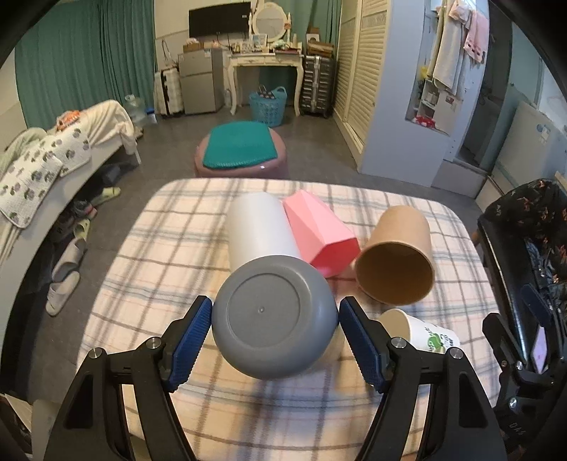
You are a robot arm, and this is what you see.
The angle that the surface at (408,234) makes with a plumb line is 73°.
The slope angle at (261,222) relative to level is 3°.
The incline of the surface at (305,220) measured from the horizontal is 33°.
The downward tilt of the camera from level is 47°.
